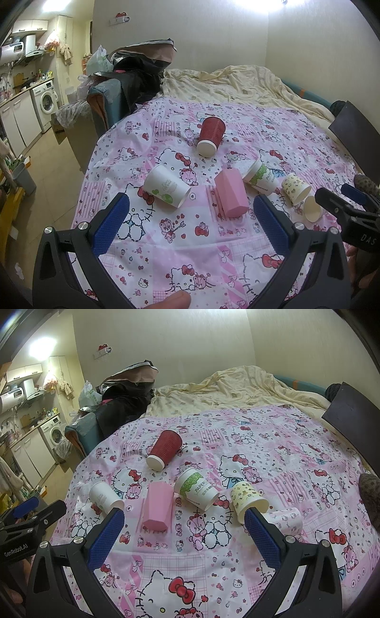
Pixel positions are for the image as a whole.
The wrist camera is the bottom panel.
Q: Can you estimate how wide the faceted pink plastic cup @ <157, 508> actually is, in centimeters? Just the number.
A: 6.0
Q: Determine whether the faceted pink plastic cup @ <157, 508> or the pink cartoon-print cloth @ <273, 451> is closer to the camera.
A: faceted pink plastic cup
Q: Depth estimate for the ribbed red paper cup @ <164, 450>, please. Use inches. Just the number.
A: 17.6
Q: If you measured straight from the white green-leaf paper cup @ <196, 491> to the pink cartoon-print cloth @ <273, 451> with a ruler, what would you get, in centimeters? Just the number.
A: 31.0
